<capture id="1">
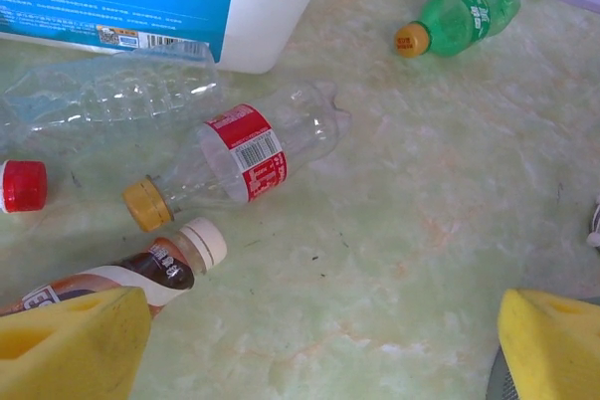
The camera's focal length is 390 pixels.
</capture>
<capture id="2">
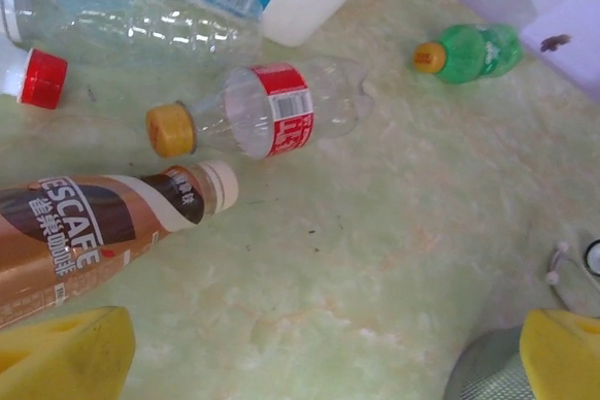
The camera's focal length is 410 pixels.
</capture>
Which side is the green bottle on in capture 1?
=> right
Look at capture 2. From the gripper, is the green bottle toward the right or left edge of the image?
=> right
